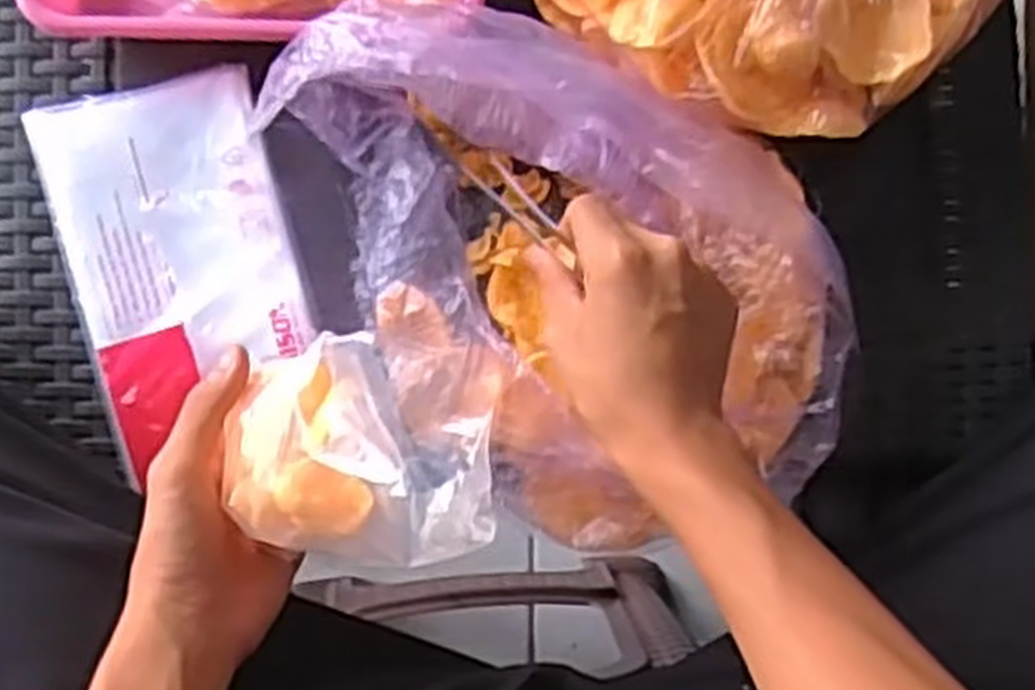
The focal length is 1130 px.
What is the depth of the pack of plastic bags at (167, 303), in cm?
56.0
